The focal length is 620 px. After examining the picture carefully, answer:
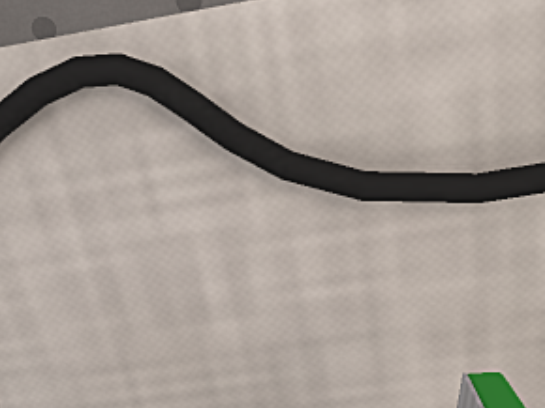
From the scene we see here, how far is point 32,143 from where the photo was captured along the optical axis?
0.121m

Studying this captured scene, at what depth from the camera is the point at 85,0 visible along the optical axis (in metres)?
0.109

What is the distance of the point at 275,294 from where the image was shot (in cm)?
14.0

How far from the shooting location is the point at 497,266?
0.139m

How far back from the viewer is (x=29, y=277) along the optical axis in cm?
13.5

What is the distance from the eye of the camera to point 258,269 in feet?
0.450

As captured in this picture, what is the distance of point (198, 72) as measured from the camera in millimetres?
116
